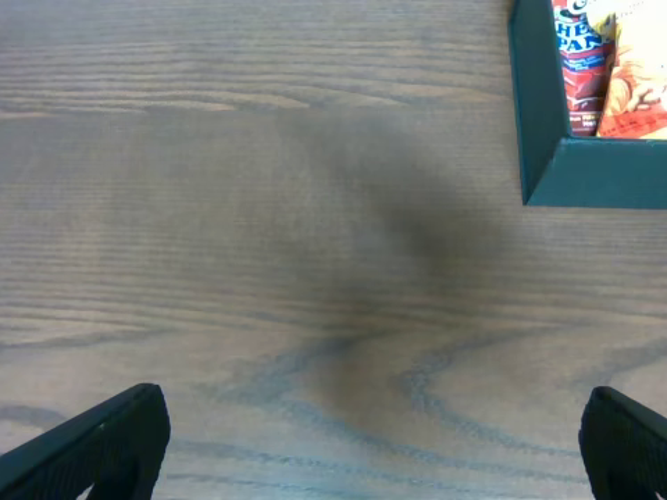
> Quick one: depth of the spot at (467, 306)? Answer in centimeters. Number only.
28.6
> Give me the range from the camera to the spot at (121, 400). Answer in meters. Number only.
0.087
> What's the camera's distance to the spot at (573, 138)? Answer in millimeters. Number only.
235
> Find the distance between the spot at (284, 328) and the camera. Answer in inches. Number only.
11.6
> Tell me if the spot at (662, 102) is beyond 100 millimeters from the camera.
yes
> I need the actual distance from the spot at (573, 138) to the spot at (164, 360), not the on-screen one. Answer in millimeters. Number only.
279
